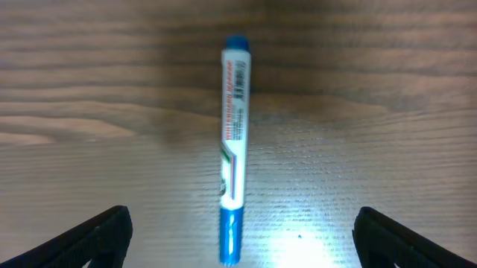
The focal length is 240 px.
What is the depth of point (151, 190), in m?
0.164
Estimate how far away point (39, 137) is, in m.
0.165
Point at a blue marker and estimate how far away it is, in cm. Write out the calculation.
Pixel: (235, 54)
Edges: (222, 150), (246, 151)
Span in pixels = √((246 − 222)² + (151 − 150)²) = 24 px
Real span ≈ 1.4 cm
Depth = focal length × real span ÷ span in pixels = 240 × 1.4 ÷ 24 = 14.0 cm
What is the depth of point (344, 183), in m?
0.153
